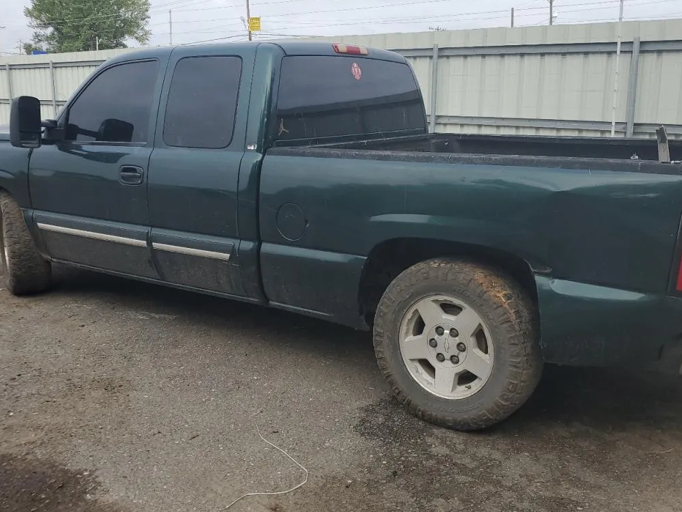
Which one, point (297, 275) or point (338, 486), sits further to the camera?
point (297, 275)

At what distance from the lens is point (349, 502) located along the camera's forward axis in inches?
114

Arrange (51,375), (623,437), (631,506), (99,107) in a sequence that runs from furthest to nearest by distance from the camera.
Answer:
1. (99,107)
2. (51,375)
3. (623,437)
4. (631,506)

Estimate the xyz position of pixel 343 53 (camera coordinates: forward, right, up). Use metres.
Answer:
(4.63, 0.02, 1.31)

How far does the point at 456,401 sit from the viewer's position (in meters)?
3.43

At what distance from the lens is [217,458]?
10.6 ft

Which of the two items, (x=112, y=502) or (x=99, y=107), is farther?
(x=99, y=107)

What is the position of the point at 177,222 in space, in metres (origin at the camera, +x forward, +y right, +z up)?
(4.43, -1.01, 0.21)

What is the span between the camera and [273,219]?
3.97 metres

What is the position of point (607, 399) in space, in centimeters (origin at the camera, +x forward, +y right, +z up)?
(384, 146, -78)

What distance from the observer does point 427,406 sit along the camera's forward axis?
3513 millimetres

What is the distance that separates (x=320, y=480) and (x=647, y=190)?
71.1 inches

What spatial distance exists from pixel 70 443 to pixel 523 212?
2.35 metres

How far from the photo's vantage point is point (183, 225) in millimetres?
4406

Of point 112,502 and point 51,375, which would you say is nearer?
point 112,502

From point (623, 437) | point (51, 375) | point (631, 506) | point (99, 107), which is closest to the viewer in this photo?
point (631, 506)

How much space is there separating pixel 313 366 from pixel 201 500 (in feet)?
5.06

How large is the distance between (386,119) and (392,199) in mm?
1534

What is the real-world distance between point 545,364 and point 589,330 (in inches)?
53.2

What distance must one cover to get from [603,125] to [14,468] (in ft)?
28.5

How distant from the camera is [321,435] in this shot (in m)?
3.46

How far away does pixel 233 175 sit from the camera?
4078 mm

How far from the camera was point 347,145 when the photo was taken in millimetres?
4391
